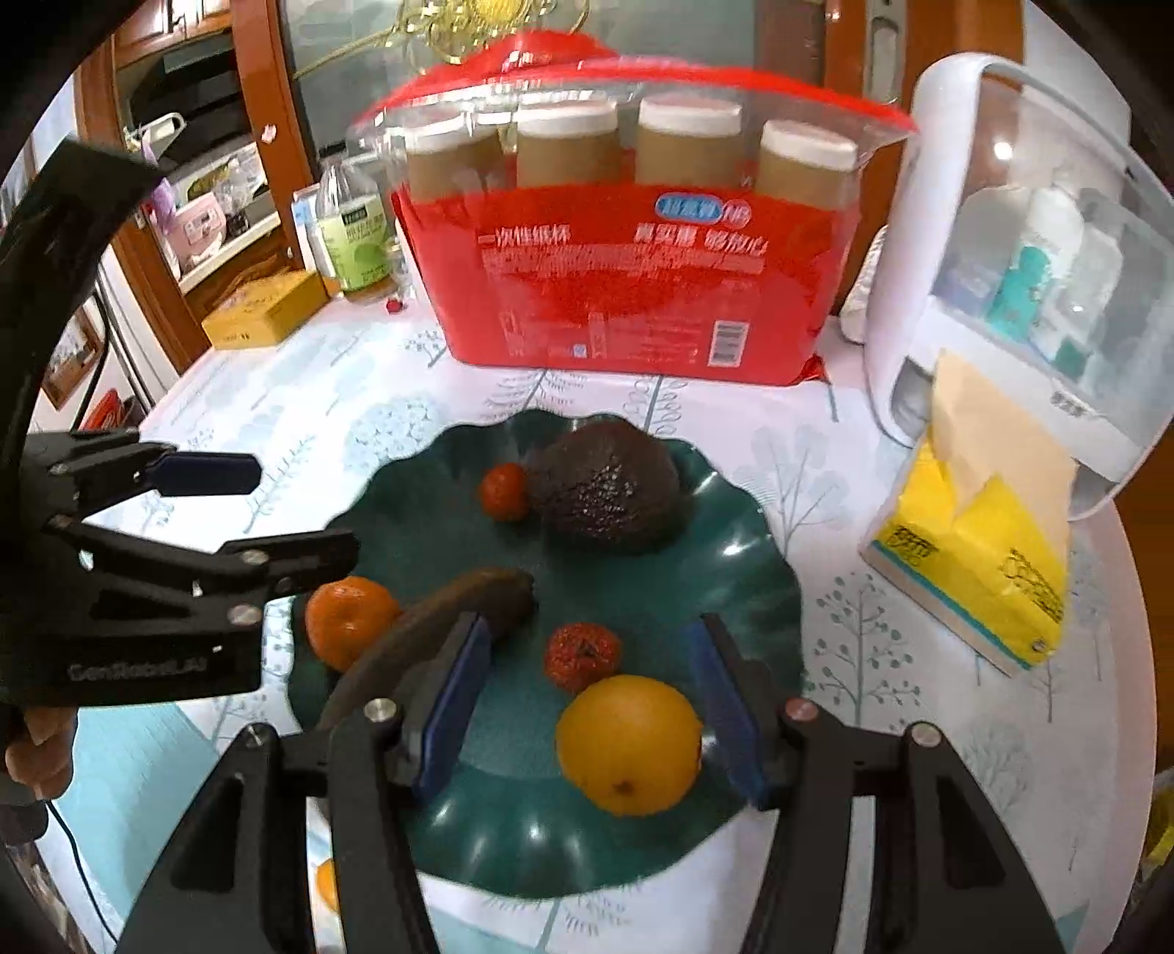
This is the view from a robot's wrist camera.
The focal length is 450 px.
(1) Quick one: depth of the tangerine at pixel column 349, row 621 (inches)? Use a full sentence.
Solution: Measured from the camera, the tangerine at pixel column 349, row 621 is 6.6 in away.
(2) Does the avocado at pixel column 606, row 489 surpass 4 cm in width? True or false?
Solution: true
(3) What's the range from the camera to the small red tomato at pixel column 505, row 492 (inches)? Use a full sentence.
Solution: In this image, the depth of the small red tomato at pixel column 505, row 492 is roughly 8.9 in.
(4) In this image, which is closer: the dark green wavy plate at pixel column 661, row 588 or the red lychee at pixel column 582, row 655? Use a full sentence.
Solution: Comparing the dark green wavy plate at pixel column 661, row 588 with the red lychee at pixel column 582, row 655, the nearer to the camera is the red lychee.
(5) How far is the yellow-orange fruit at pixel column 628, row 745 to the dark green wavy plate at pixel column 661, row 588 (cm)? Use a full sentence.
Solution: Taking depth into account, the yellow-orange fruit at pixel column 628, row 745 and the dark green wavy plate at pixel column 661, row 588 are 9.1 cm apart.
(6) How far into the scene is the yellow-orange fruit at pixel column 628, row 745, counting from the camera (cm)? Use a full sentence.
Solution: The depth of the yellow-orange fruit at pixel column 628, row 745 is 12.7 cm.
